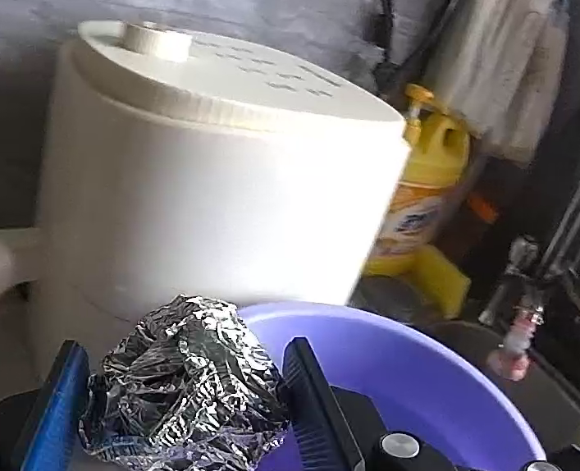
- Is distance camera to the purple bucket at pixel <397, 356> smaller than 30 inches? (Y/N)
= Y
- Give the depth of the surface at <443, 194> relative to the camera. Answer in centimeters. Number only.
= 62.5
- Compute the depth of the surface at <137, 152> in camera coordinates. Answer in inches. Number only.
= 8.2
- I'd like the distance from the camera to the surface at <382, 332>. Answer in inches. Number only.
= 10.5
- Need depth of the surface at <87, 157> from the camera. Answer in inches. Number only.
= 8.9
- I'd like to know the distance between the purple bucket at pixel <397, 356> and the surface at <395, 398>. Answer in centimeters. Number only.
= 2.7
